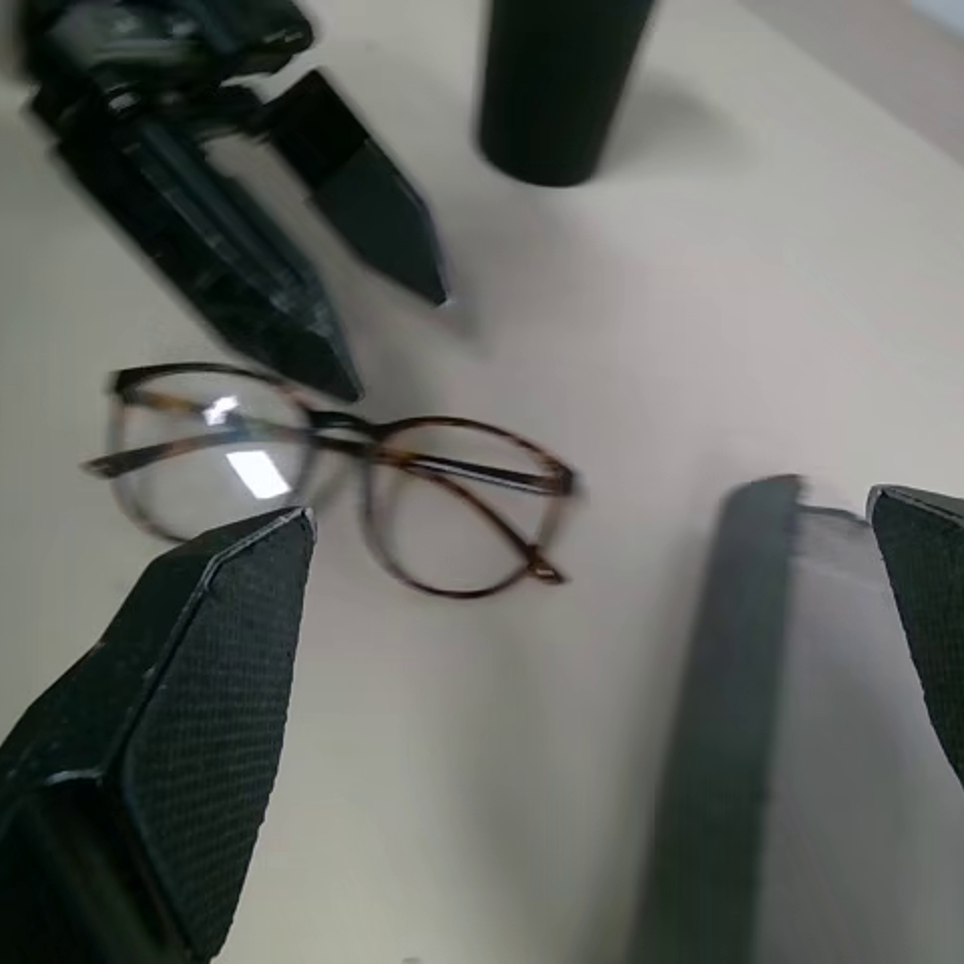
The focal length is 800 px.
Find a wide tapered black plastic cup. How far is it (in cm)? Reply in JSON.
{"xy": [559, 55], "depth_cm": 29.5}
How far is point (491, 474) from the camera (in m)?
0.23
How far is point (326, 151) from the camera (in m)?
0.22
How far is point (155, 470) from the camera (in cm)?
21.3
